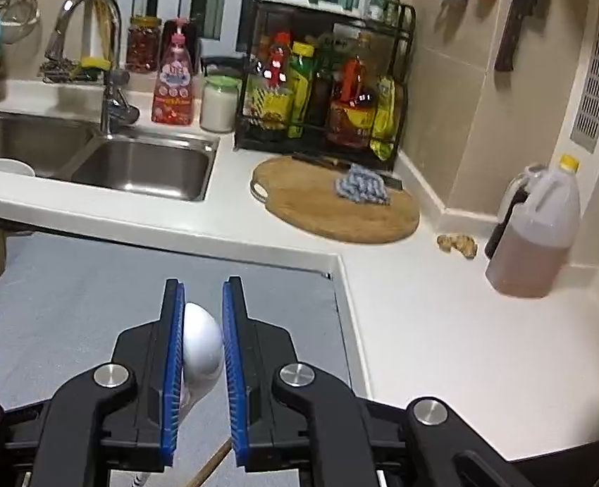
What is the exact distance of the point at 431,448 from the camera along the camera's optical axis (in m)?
0.07

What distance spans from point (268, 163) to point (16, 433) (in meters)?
0.88

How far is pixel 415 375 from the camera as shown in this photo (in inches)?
19.83

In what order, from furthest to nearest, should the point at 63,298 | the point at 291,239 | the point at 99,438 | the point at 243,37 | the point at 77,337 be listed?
the point at 243,37 → the point at 291,239 → the point at 63,298 → the point at 77,337 → the point at 99,438

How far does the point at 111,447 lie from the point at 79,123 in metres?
1.13

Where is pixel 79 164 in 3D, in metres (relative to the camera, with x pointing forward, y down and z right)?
(0.824, -0.164, -0.464)

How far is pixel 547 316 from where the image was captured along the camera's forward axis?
0.66m

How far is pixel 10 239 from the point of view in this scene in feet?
2.09

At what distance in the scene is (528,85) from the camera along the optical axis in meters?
0.68

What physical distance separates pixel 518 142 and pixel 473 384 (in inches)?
18.41

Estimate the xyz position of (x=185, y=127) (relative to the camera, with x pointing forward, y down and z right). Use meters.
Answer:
(1.073, -0.302, -0.294)

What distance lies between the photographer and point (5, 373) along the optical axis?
1.319ft

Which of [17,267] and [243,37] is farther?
[243,37]

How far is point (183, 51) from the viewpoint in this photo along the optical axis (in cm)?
98.1

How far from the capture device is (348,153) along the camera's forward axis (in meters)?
1.04

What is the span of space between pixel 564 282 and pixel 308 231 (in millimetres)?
535

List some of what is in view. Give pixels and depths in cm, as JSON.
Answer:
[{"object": "white spoon", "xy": [201, 347], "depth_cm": 11.2}]

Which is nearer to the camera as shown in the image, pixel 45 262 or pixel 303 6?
pixel 45 262
